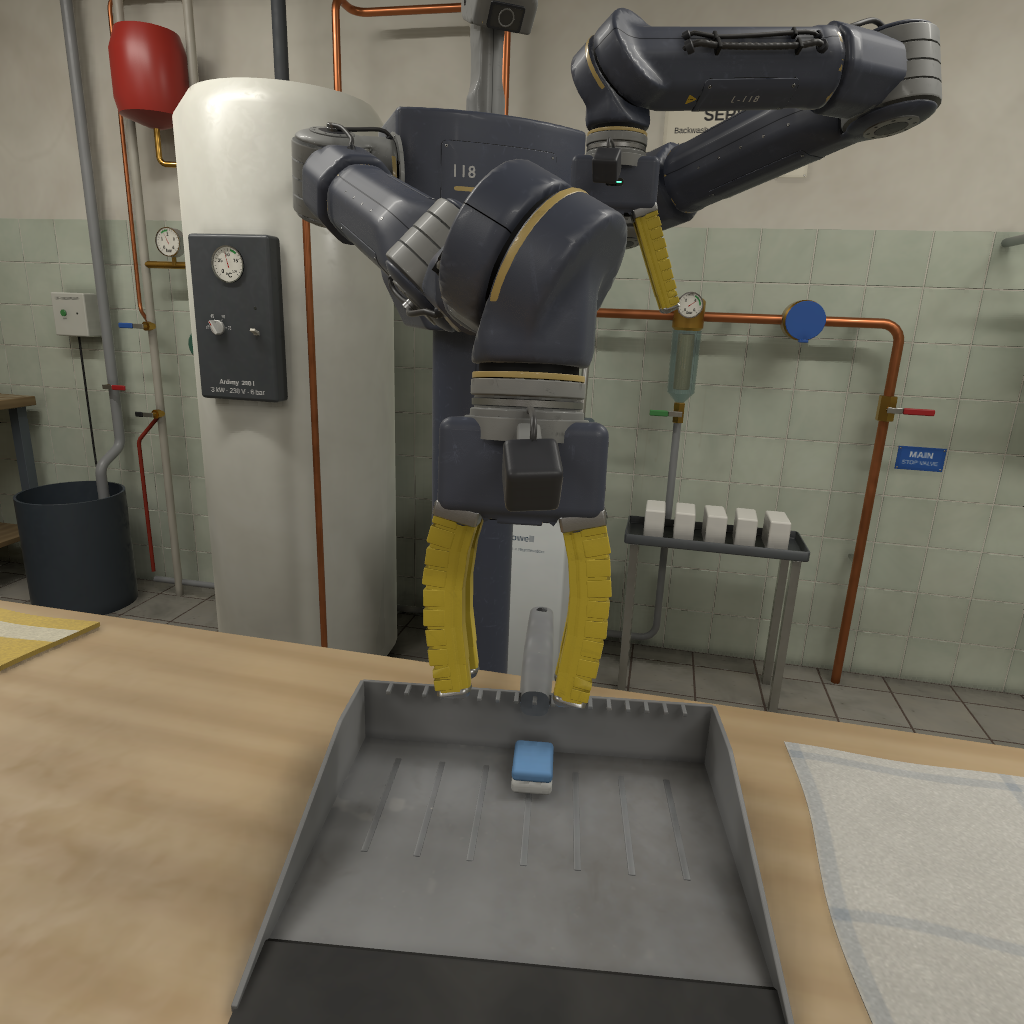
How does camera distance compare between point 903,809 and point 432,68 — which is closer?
point 903,809

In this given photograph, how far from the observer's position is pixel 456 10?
6.327 ft

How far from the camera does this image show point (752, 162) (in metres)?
0.94

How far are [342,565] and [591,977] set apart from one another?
1750 mm

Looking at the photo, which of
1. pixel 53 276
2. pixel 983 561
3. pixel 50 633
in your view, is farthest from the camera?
pixel 53 276

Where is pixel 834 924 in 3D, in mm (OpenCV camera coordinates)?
(167, 213, 359)

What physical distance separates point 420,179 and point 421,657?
1.59m

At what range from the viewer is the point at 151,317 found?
236.9 centimetres

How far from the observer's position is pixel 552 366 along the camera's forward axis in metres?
0.36

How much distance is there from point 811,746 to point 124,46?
99.18 inches

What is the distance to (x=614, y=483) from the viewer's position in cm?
227.5

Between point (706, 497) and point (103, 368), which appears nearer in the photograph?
point (706, 497)

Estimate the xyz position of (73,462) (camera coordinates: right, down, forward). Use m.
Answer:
(-1.719, -0.194, 2.721)

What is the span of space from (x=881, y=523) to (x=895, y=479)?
14.1 cm

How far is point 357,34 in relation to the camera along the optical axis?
208.3 centimetres

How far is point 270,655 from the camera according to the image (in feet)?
2.00

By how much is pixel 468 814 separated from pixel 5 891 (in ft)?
0.81

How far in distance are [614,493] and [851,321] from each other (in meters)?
0.84

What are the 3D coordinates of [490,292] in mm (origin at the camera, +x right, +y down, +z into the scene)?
(-11, -110, 349)

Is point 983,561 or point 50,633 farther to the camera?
point 983,561

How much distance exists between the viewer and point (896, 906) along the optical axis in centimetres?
37.2

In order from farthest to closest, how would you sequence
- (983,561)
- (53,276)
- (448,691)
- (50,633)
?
1. (53,276)
2. (983,561)
3. (50,633)
4. (448,691)

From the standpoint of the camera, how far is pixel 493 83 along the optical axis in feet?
3.42
